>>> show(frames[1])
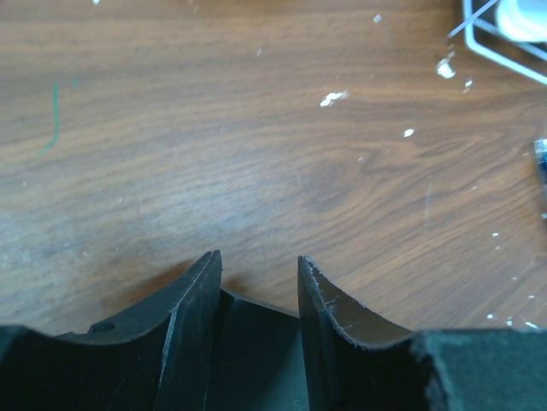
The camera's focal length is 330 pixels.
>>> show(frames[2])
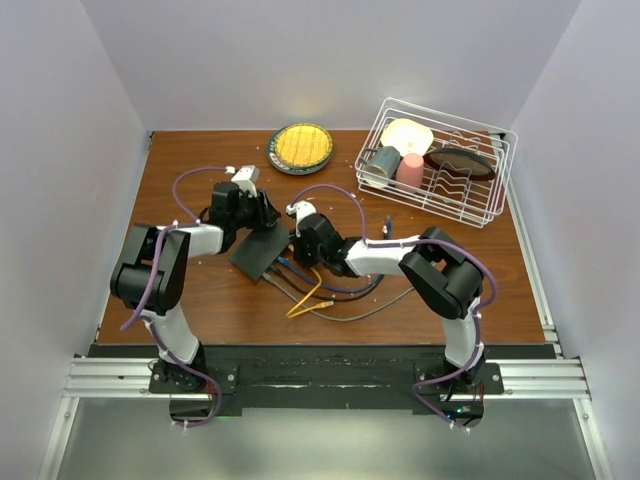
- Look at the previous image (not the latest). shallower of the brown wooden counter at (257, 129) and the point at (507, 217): the brown wooden counter at (257, 129)
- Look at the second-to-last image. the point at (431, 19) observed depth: 27.9 centimeters
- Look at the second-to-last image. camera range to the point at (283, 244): 19.3 centimeters
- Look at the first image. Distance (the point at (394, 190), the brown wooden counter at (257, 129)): 10.8 centimeters
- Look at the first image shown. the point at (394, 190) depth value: 23.5 centimeters
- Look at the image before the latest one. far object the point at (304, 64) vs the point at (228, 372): the point at (304, 64)
